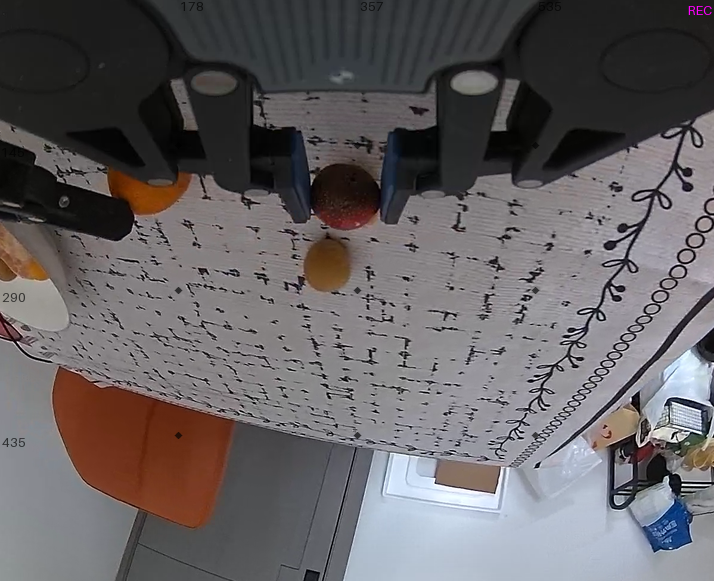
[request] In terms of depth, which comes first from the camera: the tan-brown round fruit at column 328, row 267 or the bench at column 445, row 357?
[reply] The tan-brown round fruit
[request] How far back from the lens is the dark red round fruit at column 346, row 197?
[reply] Around 136 millimeters
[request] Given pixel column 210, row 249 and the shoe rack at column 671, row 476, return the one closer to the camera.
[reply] Pixel column 210, row 249
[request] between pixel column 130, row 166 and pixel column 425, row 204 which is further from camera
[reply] Pixel column 425, row 204
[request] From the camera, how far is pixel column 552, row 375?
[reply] Around 293 millimeters
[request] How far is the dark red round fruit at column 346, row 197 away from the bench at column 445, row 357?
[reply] Around 192 millimeters
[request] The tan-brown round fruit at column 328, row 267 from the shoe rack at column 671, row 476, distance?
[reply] Around 1798 millimeters
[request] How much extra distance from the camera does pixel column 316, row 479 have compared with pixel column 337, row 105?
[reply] Around 1438 millimeters
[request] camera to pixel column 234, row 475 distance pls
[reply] Around 1625 millimeters
